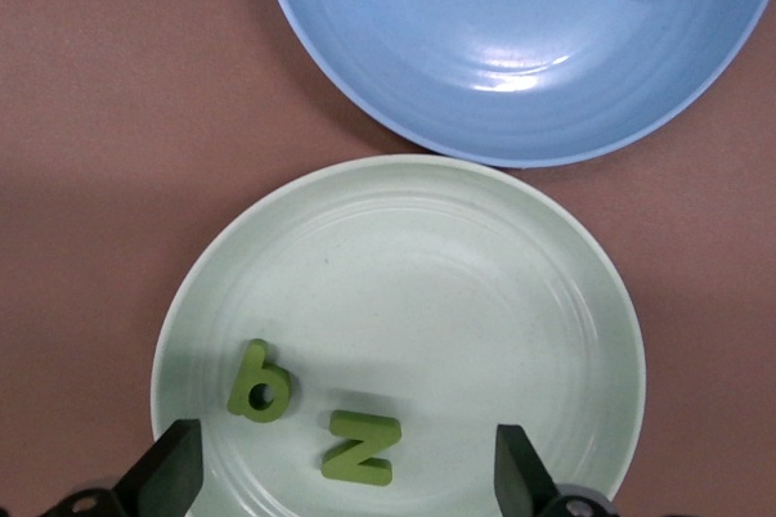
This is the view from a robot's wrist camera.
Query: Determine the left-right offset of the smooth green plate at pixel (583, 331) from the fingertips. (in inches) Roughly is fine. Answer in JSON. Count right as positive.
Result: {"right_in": 4}
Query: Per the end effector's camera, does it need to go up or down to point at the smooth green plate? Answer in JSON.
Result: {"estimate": "up"}
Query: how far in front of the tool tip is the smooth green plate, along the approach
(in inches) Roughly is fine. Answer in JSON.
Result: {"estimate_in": 2}
